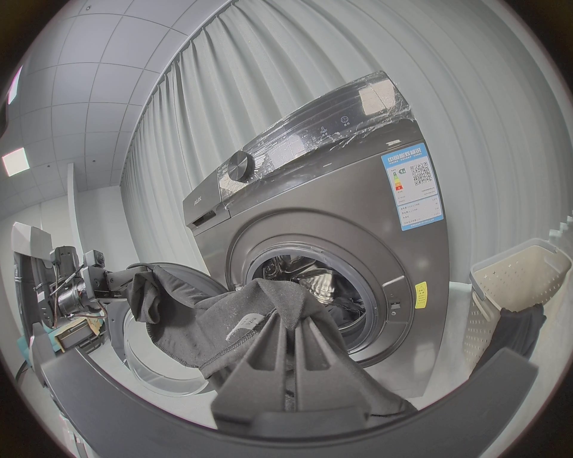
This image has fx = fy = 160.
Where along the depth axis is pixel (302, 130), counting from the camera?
219 millimetres

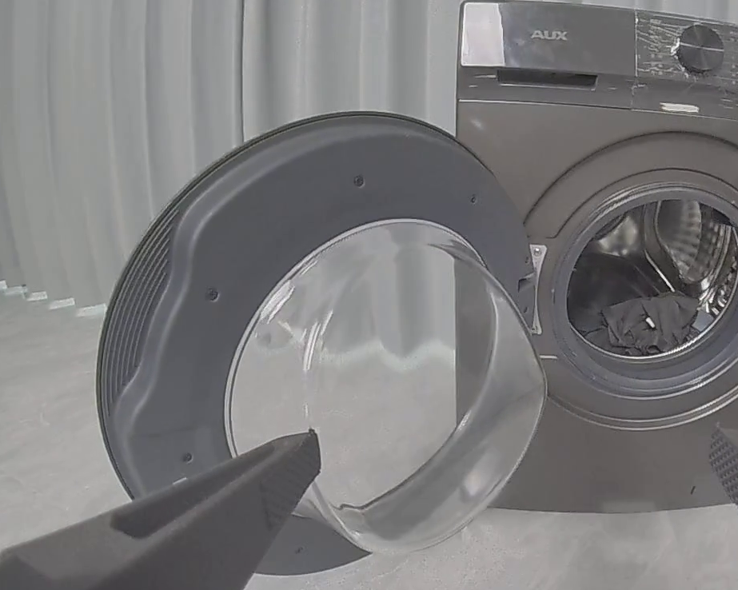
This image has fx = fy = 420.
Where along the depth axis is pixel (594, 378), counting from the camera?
552 millimetres

